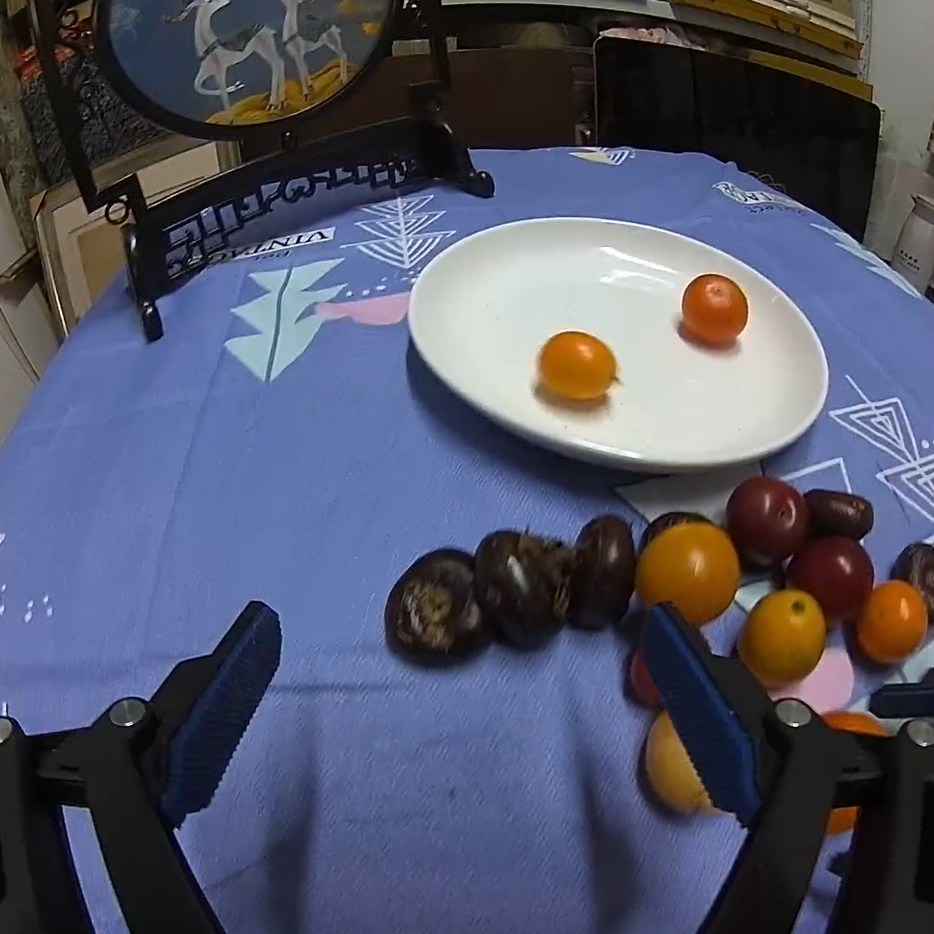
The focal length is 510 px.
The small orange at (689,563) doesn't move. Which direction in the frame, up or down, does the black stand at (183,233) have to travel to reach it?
down
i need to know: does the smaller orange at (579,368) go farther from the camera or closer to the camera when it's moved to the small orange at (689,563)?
closer
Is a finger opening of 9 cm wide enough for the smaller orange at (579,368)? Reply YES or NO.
YES
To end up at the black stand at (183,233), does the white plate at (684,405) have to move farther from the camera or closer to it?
farther
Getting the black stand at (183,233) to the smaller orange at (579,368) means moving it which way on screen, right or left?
right
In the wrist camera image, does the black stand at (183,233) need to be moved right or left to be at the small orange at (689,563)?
right
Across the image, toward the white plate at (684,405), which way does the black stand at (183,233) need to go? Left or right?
right
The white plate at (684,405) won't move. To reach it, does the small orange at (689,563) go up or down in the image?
up
